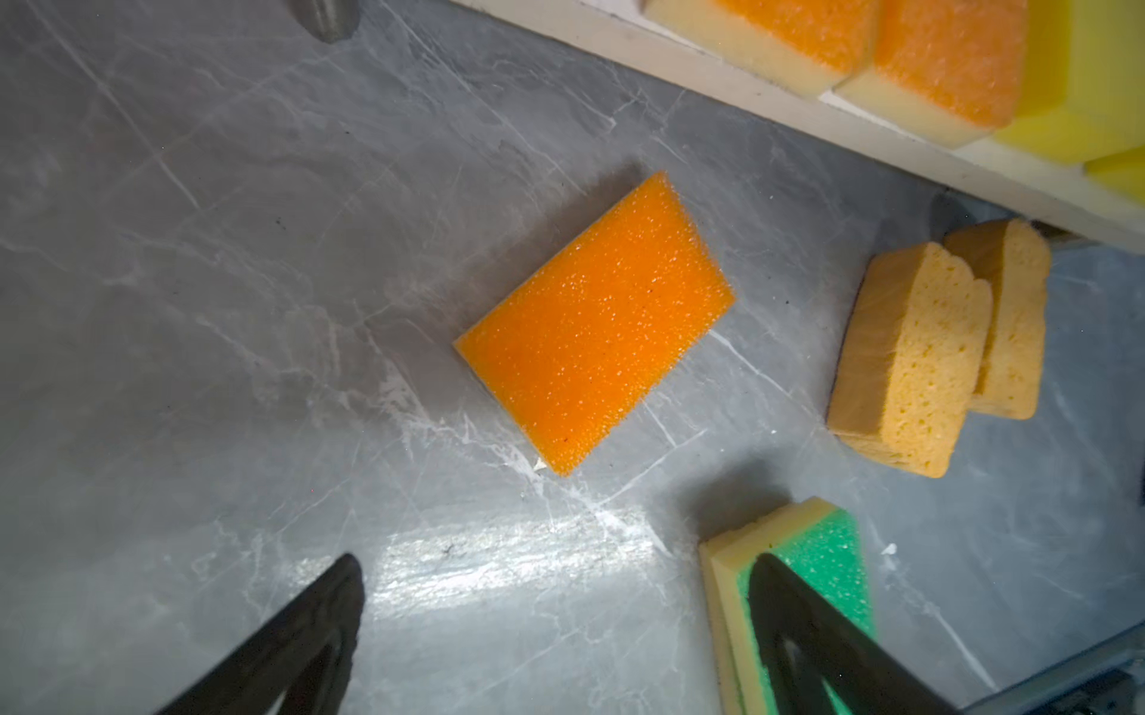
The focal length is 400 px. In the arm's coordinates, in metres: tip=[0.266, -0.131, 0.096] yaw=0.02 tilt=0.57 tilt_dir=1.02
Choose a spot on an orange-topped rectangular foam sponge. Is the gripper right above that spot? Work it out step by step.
Orange-topped rectangular foam sponge: pixel (570, 351)
Where the gripper would land: (489, 477)
Gap right in the image ≈ 0.029 m
Gap up in the image ≈ 0.051 m
Image right, in the arm's axes = (cos(yaw), sin(yaw)) = (cos(0.02), sin(0.02)) = (1.000, 0.020)
Image up, in the arm's axes = (-sin(yaw), cos(yaw)) = (-0.020, 1.000)
Move = gap right · image right + gap up · image up = 0.029 · (1.000, 0.020) + 0.051 · (-0.020, 1.000) = (0.028, 0.052) m
Target = tip + move = (0.266, -0.131) + (0.028, 0.052) = (0.294, -0.079) m
Distance to move = √(0.028² + 0.052²) = 0.059 m
Lined up (within 0.02 m)? 0.059 ≥ 0.02, so no
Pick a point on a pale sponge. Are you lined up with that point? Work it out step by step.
Pale sponge: pixel (1003, 249)
Where the gripper would land: (489, 477)
Gap right in the image ≈ 0.304 m
Gap up in the image ≈ 0.109 m
Image right, in the arm's axes = (cos(yaw), sin(yaw)) = (cos(0.02), sin(0.02)) = (1.000, 0.020)
Image up, in the arm's axes = (-sin(yaw), cos(yaw)) = (-0.020, 1.000)
Move = gap right · image right + gap up · image up = 0.304 · (1.000, 0.020) + 0.109 · (-0.020, 1.000) = (0.302, 0.115) m
Target = tip + move = (0.266, -0.131) + (0.302, 0.115) = (0.568, -0.016) m
Distance to move = √(0.302² + 0.115²) = 0.323 m
Lined up (within 0.02 m)? 0.323 ≥ 0.02, so no
